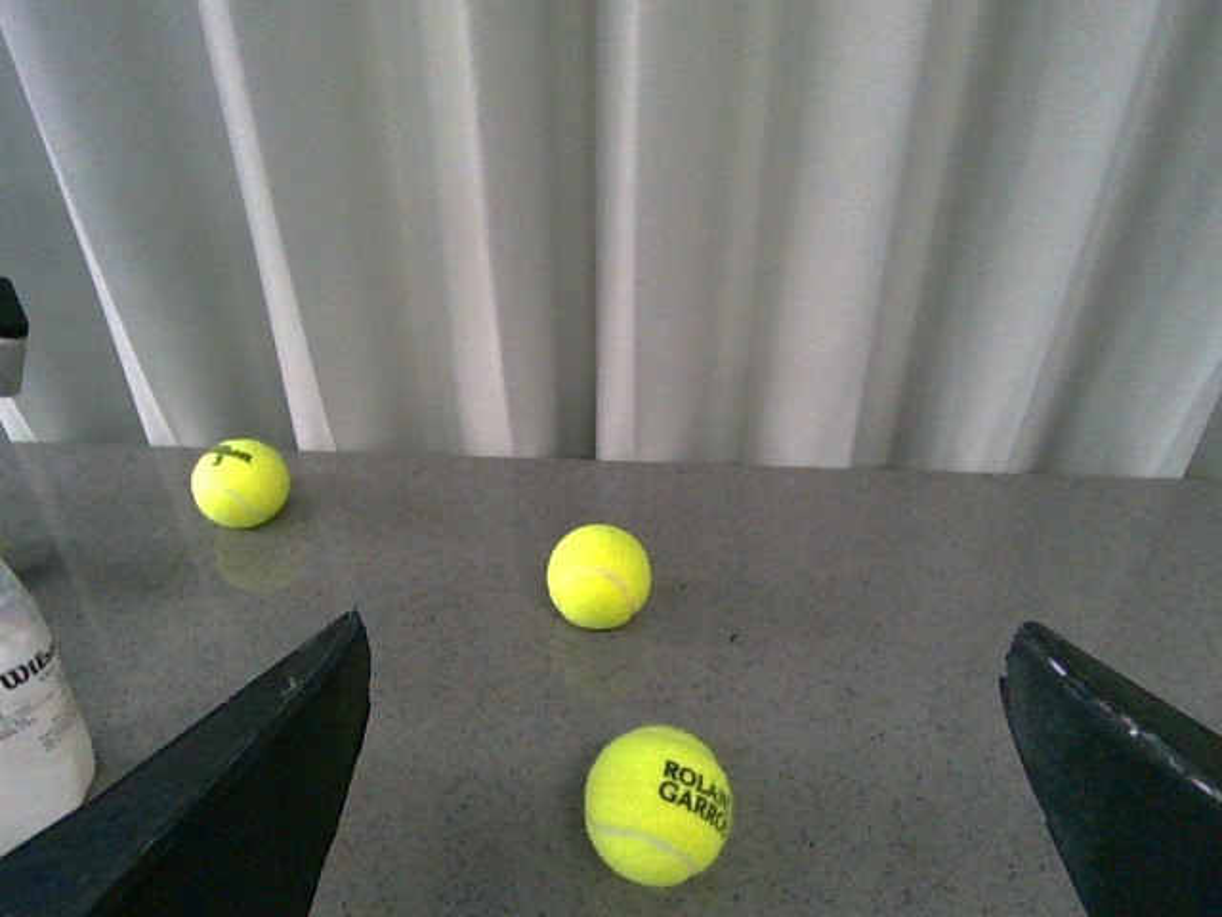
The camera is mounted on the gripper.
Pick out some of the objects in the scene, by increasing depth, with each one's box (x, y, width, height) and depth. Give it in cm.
yellow tennis ball: [584, 726, 149, 160]; 32.8 cm
yellow tennis ball: [546, 523, 105, 107]; 47.0 cm
yellow tennis ball: [191, 439, 99, 90]; 56.8 cm

